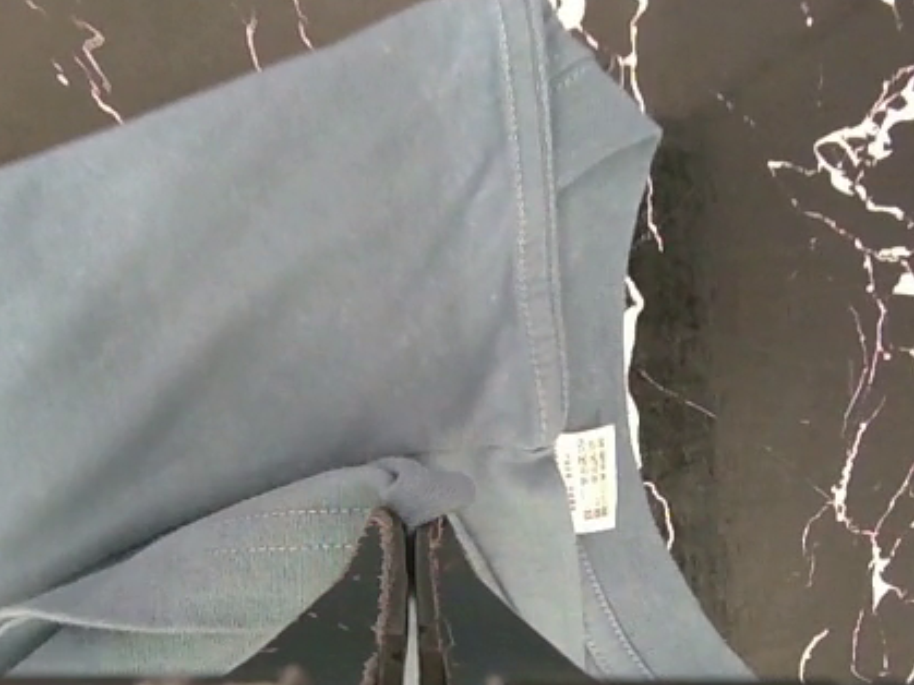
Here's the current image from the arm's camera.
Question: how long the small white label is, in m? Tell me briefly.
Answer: From one end to the other, the small white label is roughly 0.026 m.

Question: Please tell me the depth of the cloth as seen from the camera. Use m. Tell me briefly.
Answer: The camera sees the cloth at a depth of 0.206 m.

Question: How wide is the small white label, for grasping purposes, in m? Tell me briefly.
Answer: A gripper closing on the small white label needs an opening of about 0.014 m.

